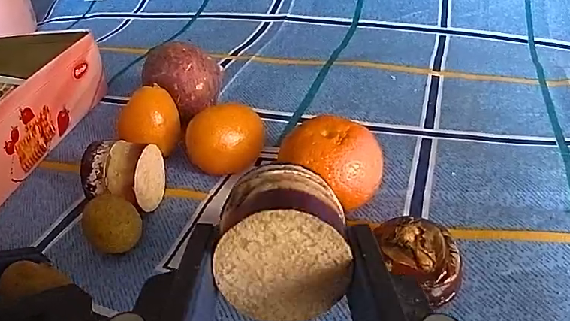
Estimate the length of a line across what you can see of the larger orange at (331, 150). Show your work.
True size ~ 4.3 cm
Endpoints: (299, 125), (379, 187)
Apparent size = sqrt((379 - 299)**2 + (187 - 125)**2) = 101 px
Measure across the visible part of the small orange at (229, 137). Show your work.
True size ~ 3.9 cm
Endpoints: (186, 145), (263, 131)
Apparent size = sqrt((263 - 186)**2 + (145 - 131)**2) = 78 px
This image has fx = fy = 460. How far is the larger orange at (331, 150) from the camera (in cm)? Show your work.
Depth = focal length * true size / apparent size = 460 * 4.3 / 101 = 19.6 cm
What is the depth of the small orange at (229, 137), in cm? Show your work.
Depth = focal length * true size / apparent size = 460 * 3.9 / 78 = 23.0 cm
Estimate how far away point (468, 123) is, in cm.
25.2
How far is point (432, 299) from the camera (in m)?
0.141
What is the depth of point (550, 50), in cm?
33.2
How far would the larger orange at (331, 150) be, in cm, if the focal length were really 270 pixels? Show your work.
Depth = focal length * true size / apparent size = 270 * 4.3 / 101 = 11.5 cm
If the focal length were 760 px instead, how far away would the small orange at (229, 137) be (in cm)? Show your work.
Depth = focal length * true size / apparent size = 760 * 3.9 / 78 = 38.0 cm
